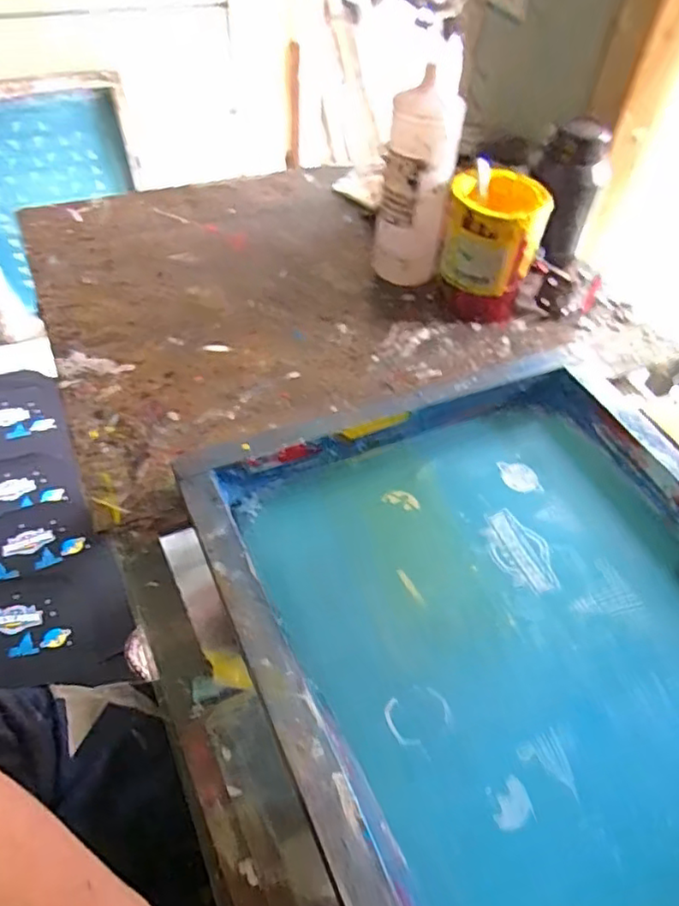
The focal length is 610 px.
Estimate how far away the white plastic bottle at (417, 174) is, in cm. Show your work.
Endpoints: (434, 62), (398, 287)
Physical size ≈ 27.4 cm
Apparent size = √((434 − 398)² + (287 − 62)²) = 228 px
Distance = focal length × physical size / apparent size = 610 × 27.4 / 228 = 73.3 cm
